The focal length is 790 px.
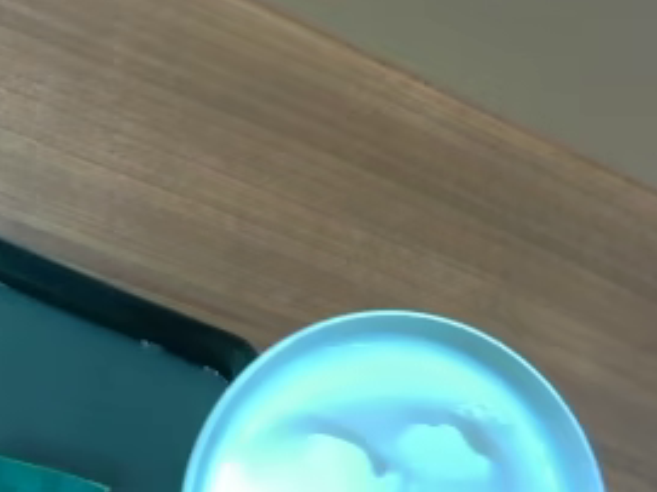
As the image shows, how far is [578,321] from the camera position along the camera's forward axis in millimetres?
562

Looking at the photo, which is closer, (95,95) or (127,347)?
(127,347)

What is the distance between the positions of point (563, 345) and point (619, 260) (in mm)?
93

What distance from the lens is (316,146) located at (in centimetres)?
53.7

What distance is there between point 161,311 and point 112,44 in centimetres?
19.9

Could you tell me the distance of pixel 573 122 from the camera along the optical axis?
0.613 m

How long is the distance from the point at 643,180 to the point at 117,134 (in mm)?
403

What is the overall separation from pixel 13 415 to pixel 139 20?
0.926 ft

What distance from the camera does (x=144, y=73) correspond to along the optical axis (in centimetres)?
50.7

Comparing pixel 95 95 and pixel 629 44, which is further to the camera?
pixel 629 44

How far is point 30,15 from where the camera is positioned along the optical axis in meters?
0.491

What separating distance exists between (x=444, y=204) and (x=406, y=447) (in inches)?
9.86

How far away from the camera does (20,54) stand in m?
0.475

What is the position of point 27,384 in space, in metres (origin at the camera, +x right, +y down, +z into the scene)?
(-0.156, 0.072, 0.387)

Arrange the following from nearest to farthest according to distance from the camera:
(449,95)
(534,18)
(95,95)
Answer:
(95,95) < (534,18) < (449,95)

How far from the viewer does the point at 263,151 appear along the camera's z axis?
51.8 cm

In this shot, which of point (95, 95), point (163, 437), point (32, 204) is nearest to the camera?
point (163, 437)

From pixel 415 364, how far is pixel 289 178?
0.208 meters

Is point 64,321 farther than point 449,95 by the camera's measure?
No

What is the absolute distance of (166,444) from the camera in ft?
1.325

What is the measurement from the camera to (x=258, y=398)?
1.072 feet

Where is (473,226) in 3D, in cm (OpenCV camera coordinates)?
(9.6, -1.3, 56.3)

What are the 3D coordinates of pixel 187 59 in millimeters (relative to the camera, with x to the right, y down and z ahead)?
(-96, -126, 527)
